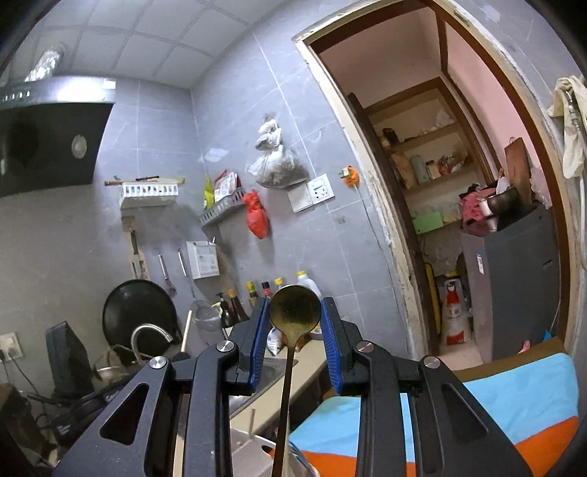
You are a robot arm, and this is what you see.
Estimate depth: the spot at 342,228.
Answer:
29.6 in
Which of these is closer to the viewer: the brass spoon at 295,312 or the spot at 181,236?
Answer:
the brass spoon at 295,312
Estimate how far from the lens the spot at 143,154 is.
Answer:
33.0 in
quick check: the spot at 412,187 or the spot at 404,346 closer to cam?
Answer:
the spot at 404,346
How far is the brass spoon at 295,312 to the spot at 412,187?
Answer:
76.4 in
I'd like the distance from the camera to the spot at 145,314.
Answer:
25.8 in
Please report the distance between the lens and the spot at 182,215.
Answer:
37.8 in
